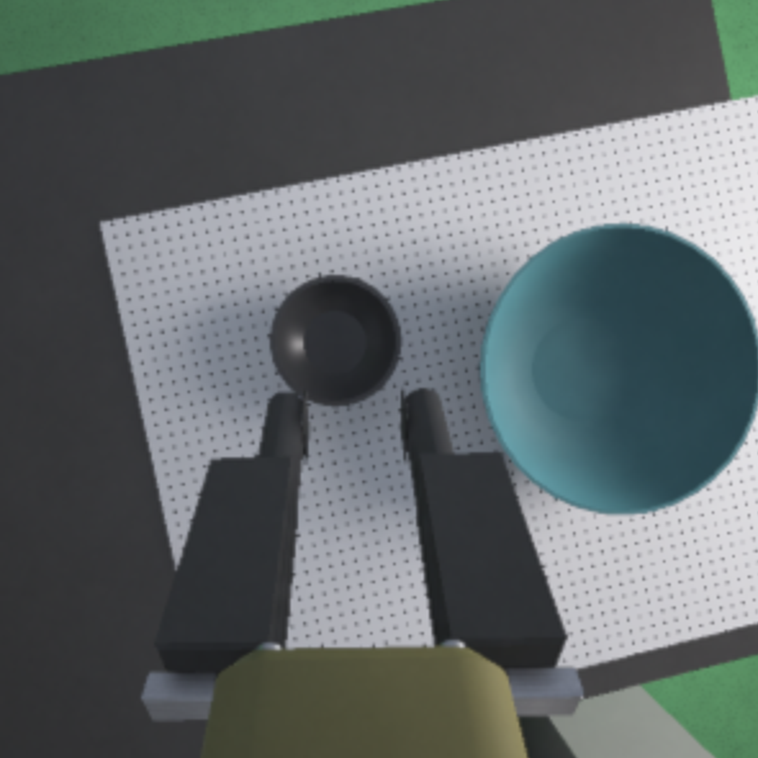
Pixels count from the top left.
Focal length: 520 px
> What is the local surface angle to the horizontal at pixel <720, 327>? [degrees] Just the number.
63
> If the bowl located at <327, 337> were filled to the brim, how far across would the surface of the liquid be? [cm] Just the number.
8.2
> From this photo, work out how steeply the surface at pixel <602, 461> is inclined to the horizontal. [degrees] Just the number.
40
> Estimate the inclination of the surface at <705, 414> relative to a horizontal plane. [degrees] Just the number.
56
